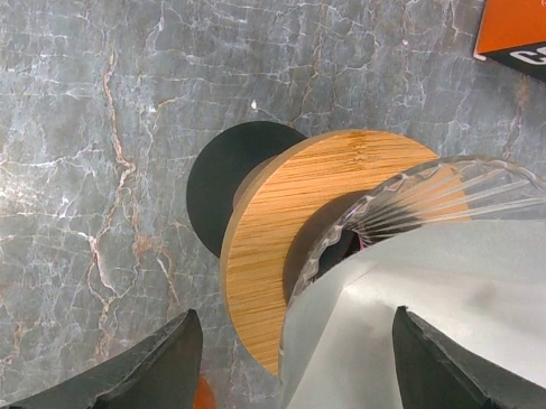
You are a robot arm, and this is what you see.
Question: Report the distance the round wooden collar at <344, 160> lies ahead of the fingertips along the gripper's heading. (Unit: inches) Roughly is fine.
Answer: 2 inches

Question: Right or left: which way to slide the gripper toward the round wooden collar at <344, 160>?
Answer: Right

